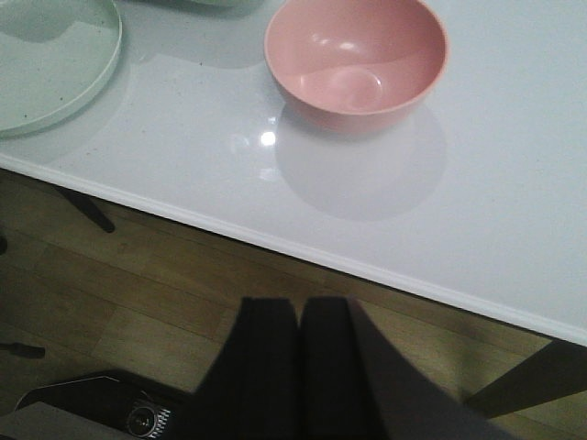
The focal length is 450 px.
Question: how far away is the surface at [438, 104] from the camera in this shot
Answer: 38.0 centimeters

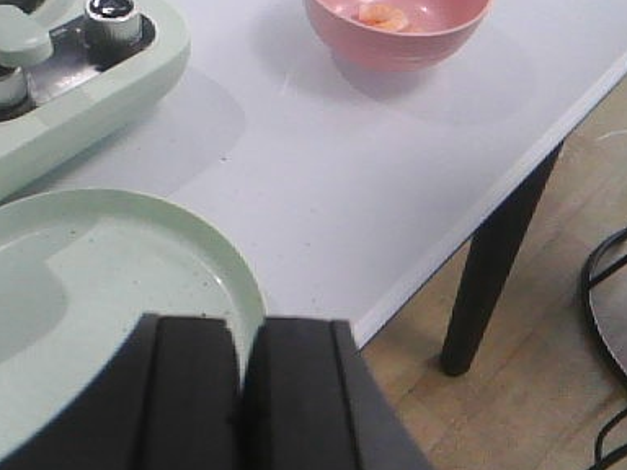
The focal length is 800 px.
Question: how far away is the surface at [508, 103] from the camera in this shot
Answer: 57.6 centimeters

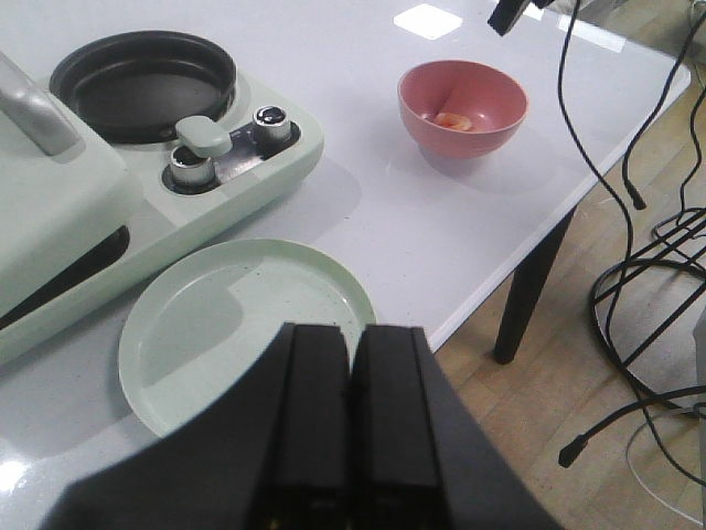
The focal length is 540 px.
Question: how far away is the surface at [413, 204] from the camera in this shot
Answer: 52.8 centimeters

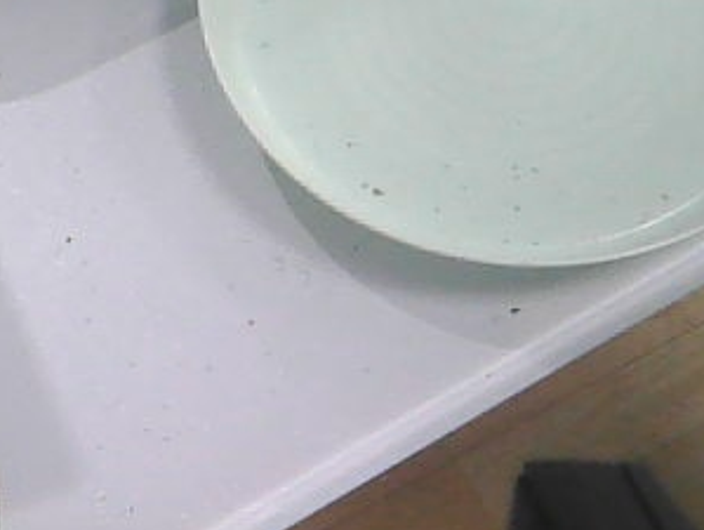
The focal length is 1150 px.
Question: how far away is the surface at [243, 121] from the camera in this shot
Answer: 31.2 centimeters

